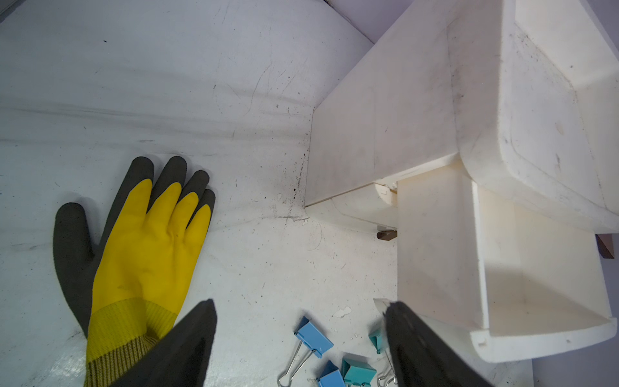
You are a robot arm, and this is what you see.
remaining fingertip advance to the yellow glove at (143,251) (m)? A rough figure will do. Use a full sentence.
Looking down the gripper's axis, the fingertips are behind the yellow glove at (143,251) by 0.11 m.

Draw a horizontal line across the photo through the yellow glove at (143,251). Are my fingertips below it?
Yes.

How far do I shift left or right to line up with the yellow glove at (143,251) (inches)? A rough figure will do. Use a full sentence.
The sideways correction needed to align the end effector with the yellow glove at (143,251) is 7 in left.

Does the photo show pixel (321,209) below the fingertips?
No.

